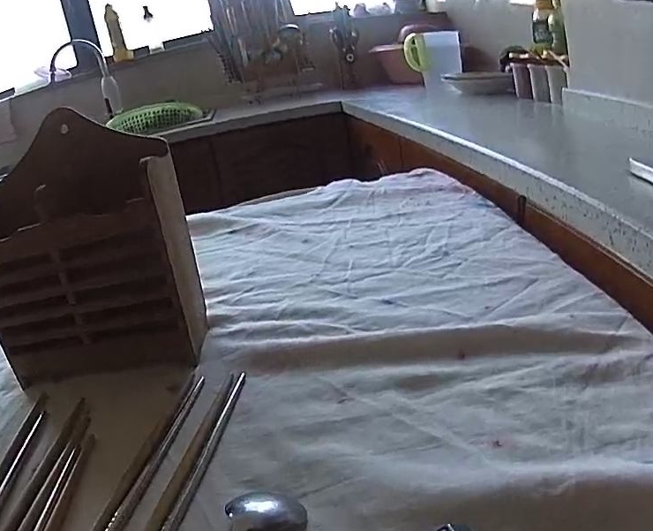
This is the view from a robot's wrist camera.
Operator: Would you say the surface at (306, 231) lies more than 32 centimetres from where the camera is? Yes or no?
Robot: Yes
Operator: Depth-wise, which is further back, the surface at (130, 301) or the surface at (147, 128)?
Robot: surface at (147, 128)
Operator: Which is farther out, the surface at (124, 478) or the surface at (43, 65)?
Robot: surface at (43, 65)
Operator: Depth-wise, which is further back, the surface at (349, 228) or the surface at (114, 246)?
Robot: surface at (349, 228)
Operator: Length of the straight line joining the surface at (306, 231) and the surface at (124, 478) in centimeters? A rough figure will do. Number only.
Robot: 36
